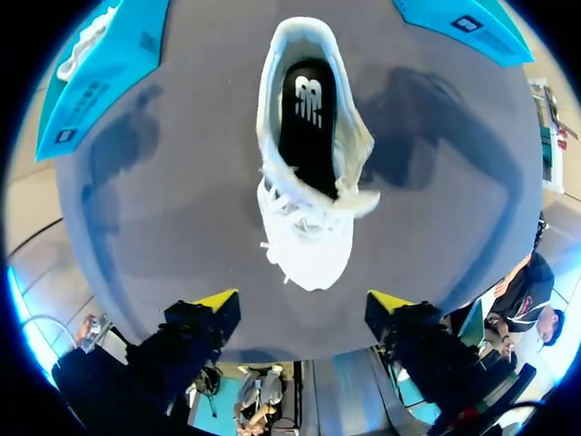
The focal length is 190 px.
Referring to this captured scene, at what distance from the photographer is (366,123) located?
0.693ft

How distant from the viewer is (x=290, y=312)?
1.003 ft

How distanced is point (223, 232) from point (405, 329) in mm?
246

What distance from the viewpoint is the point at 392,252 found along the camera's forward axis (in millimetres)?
274

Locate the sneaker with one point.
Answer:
(309,183)

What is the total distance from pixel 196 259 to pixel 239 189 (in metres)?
0.136

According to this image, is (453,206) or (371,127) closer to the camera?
(371,127)

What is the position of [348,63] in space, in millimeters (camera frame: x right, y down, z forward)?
(59, -211, 181)

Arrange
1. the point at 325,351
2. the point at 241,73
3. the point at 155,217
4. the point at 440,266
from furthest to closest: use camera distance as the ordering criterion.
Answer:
1. the point at 325,351
2. the point at 440,266
3. the point at 155,217
4. the point at 241,73

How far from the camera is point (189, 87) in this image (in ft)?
0.589

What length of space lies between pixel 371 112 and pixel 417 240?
206 mm

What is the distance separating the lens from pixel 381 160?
8.97 inches

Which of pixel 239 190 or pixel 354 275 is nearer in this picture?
pixel 239 190

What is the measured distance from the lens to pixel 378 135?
0.217m

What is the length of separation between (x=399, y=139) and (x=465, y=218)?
0.205 m

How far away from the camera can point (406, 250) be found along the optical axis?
275mm

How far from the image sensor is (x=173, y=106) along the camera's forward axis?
18.7 cm

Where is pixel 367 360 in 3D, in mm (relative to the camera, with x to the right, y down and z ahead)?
(249, 533, 576)

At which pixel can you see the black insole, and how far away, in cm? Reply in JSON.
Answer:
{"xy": [309, 117], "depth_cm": 17.4}
